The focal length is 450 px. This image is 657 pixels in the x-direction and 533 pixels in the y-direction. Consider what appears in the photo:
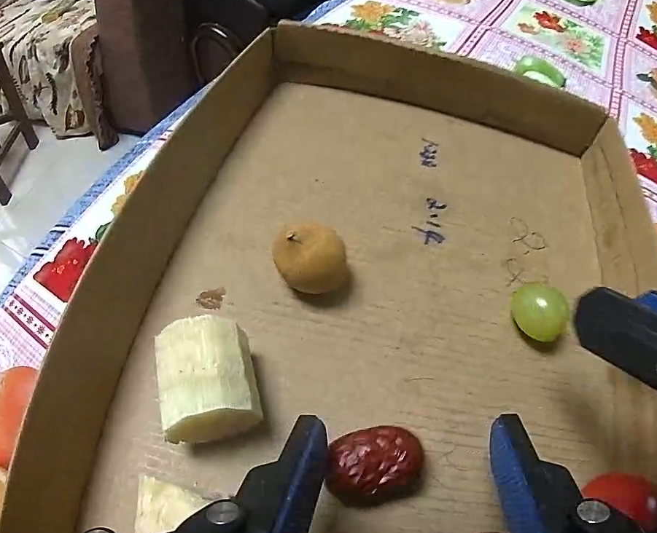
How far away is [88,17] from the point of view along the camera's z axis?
1220 millimetres

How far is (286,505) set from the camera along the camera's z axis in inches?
3.20

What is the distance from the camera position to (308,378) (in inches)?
6.00

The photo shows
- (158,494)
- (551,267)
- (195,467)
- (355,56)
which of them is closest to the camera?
(158,494)

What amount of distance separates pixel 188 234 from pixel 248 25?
3.716 ft

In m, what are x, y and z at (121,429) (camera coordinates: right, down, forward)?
(-0.075, 0.054, 0.139)

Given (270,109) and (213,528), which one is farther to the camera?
(270,109)

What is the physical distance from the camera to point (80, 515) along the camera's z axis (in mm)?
120

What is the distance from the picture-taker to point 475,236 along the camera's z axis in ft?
0.632

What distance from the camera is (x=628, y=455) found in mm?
131

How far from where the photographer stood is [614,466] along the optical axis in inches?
5.22

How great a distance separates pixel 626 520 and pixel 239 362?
0.358 ft

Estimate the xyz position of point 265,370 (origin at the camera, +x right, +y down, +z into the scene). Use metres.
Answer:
(-0.023, 0.036, 0.154)

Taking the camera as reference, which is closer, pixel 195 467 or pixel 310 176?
pixel 195 467

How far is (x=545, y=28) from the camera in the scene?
1.122ft

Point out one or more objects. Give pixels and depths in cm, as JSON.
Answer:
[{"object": "red date", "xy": [375, 462], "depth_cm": 12.0}, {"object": "cardboard tray", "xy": [109, 318], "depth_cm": 14.5}]

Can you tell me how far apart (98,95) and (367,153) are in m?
1.408

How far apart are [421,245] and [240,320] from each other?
8.1 centimetres
